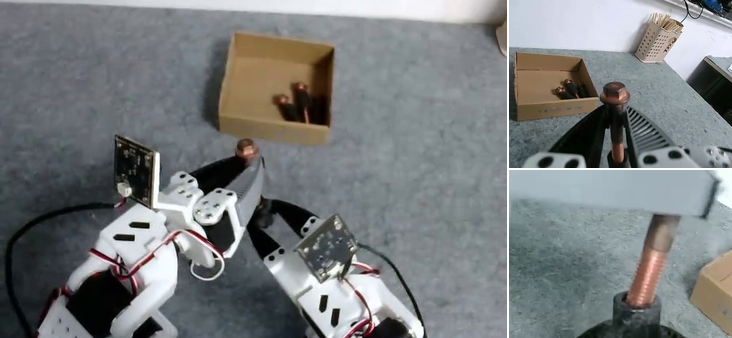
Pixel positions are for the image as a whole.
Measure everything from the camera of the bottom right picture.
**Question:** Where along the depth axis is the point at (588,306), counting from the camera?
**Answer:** Close to 0.328 m.

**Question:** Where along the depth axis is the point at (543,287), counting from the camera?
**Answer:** Close to 0.345 m.

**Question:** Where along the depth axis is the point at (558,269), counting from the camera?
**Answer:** Close to 0.370 m.

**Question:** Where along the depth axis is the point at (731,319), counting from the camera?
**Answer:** Close to 0.294 m.

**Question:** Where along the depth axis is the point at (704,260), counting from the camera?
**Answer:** Close to 0.405 m.

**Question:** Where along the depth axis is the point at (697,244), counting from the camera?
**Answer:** Close to 0.433 m.

